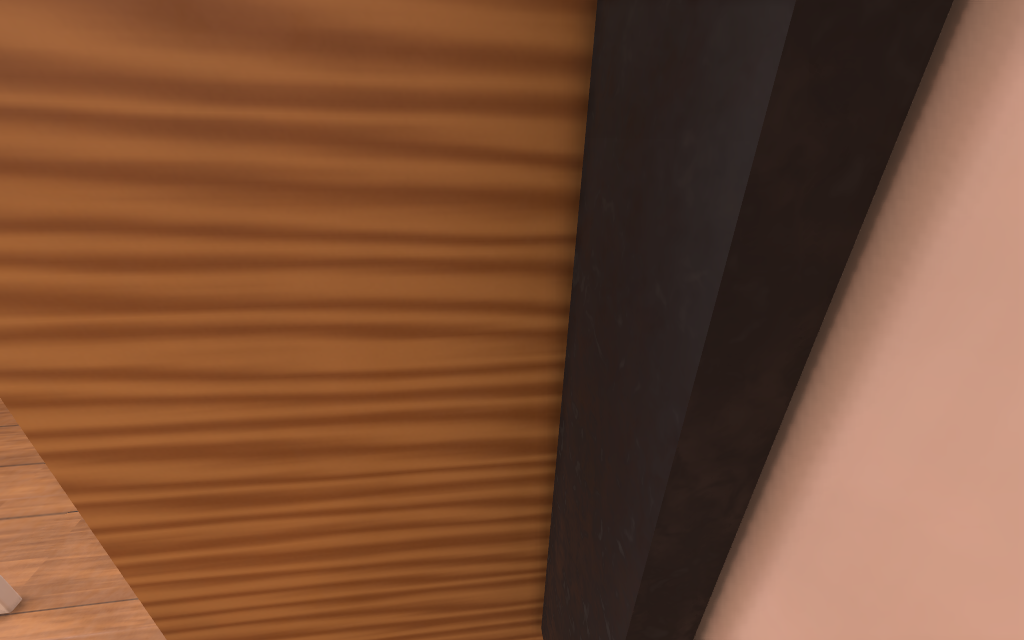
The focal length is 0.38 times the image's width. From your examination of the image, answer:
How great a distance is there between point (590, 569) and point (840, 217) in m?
0.502

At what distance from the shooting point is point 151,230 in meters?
0.470

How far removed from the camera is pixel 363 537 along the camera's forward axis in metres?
0.749

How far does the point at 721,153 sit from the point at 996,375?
16.7 centimetres

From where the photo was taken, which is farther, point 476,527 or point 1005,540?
point 476,527

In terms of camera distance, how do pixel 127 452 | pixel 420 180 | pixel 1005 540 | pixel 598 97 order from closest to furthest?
pixel 1005 540, pixel 598 97, pixel 420 180, pixel 127 452

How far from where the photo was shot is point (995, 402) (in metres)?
0.196

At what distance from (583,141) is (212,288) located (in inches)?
18.78

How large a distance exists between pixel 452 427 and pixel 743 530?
413mm

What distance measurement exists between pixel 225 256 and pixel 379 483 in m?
0.415

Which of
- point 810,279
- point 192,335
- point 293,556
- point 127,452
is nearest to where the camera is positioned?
point 810,279

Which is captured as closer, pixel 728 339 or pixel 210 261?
pixel 728 339

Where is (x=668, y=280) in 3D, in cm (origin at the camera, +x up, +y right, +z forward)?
(2.9, 11.6, 31.2)

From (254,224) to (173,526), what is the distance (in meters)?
0.544

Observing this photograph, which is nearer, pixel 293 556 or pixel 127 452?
pixel 127 452

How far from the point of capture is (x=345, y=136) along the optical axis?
453mm

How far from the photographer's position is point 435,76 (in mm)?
439

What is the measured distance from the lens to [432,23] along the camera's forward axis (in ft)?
1.370

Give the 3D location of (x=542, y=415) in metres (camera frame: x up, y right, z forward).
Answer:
(-0.153, 0.049, 0.674)

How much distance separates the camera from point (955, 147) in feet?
0.677

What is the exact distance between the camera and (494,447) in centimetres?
69.2

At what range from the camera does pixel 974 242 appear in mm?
201

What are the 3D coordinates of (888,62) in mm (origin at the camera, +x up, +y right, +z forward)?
(125, 183, 205)
